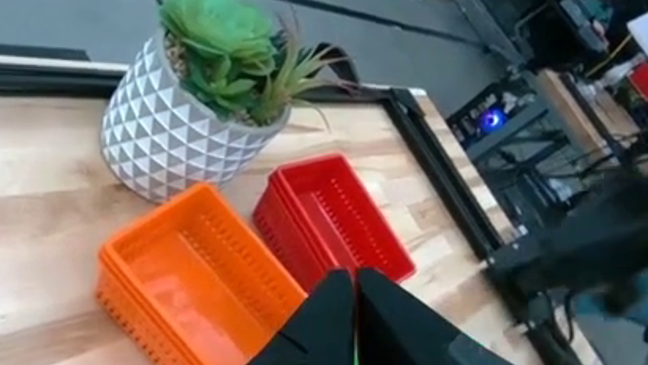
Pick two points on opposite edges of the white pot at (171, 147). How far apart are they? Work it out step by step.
Real span ≈ 12.1 cm
Opposite edges: (116, 90), (239, 170)
Span in the image = sqrt((239 - 116)^2 + (170 - 90)^2) = 147 px
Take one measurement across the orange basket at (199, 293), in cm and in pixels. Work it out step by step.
Real span ≈ 12.0 cm
Opposite edges: (135, 340), (252, 234)
Span in the image = sqrt((252 - 135)^2 + (340 - 234)^2) = 158 px
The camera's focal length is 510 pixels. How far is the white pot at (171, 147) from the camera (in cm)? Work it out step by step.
Depth = focal length * real span / span in the image = 510 * 12.1 / 147 = 42.0 cm
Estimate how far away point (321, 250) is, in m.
0.476
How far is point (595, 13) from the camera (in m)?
3.757
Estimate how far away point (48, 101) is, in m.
0.448
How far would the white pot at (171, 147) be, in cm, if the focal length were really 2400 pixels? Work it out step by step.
Depth = focal length * real span / span in the image = 2400 * 12.1 / 147 = 197.6 cm
